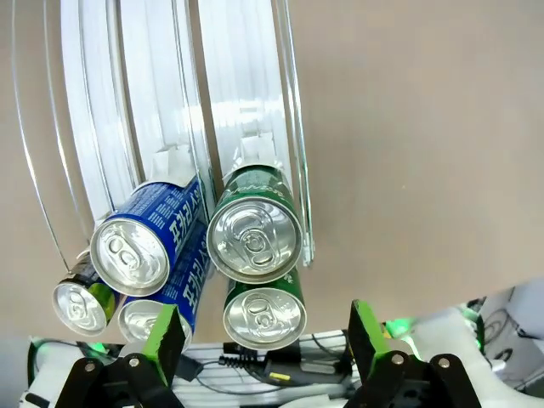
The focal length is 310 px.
(1) distance from the spot at (28, 296) to the spot at (408, 297)? [centimeters] Roughly is fine.
Solution: The segment joining the spot at (28, 296) and the spot at (408, 297) has a length of 54 centimeters.
(2) Which lies at the greater depth: the spot at (28, 296) or the spot at (297, 120)?
Solution: Comparing the spot at (297, 120) and the spot at (28, 296), the more distant object is the spot at (28, 296).
(3) Please report the distance between the lens and the spot at (97, 331). [centimeters] Roughly is fine.
Solution: The photo places the spot at (97, 331) at a depth of 20 centimeters.
(4) The spot at (416, 144) from the spot at (97, 331), distance? [centimeters] Roughly is fine.
Solution: The vector from the spot at (416, 144) to the spot at (97, 331) has a length of 34 centimeters.
(5) How far are the spot at (297, 120) and the spot at (451, 11) from each other? [centimeters] Roughly is fine.
Solution: The real-world distance between the spot at (297, 120) and the spot at (451, 11) is approximately 21 centimeters.
(6) Which lies at a shorter distance from the camera: the spot at (408, 297) or the spot at (416, 144)?
Solution: From the camera's viewpoint, the closer of the spot at (408, 297) and the spot at (416, 144) is the spot at (416, 144).
